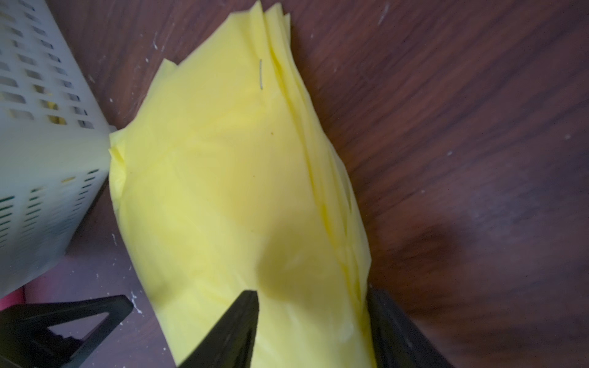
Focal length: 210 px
shift to point the jaws at the white perforated basket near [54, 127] (cm; use signs: + is right and up): -15.8, 6.0
fingertip plane to the white perforated basket (cm): 7.0
